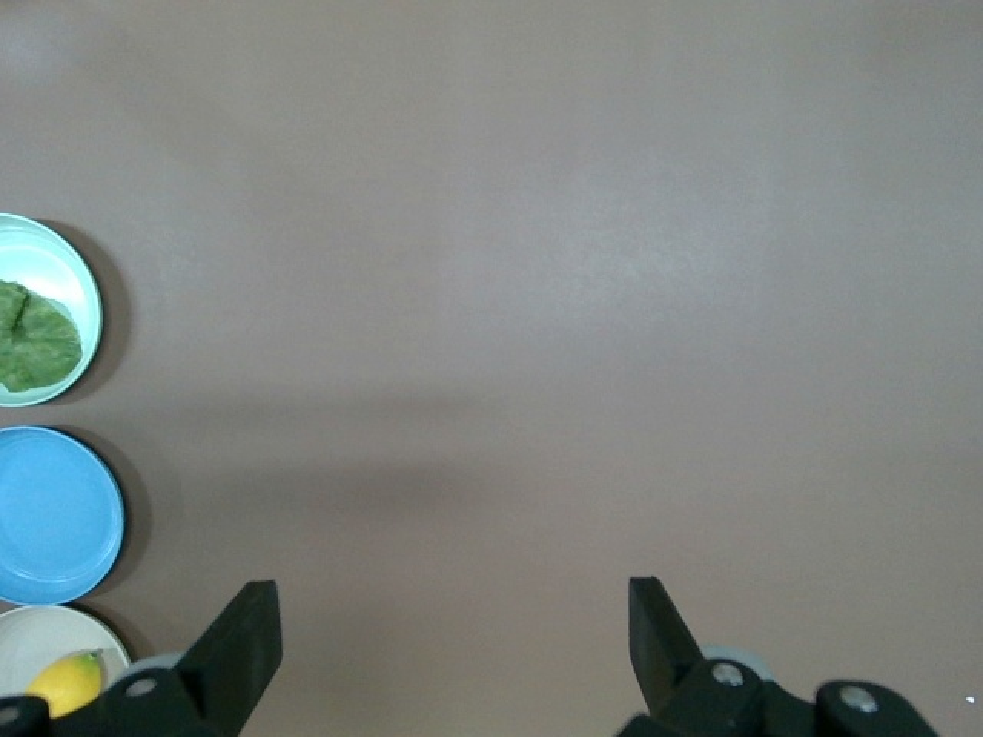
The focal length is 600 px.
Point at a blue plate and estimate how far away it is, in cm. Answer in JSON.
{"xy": [63, 515], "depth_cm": 63.8}
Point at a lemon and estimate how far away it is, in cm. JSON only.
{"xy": [69, 682], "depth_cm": 61.7}
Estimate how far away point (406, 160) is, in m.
0.60
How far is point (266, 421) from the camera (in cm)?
63.0
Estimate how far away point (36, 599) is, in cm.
63.3
